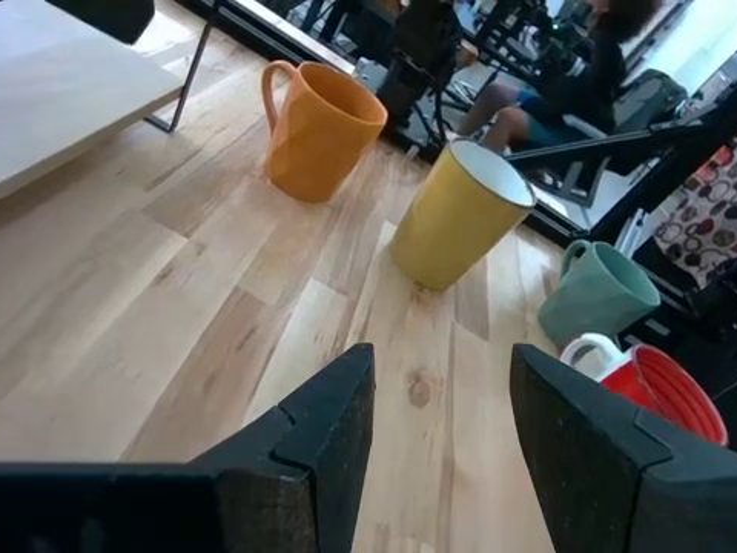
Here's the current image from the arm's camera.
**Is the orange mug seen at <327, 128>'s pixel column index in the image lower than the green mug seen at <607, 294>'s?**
yes

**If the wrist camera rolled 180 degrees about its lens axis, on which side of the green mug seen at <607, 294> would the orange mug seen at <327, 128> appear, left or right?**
right

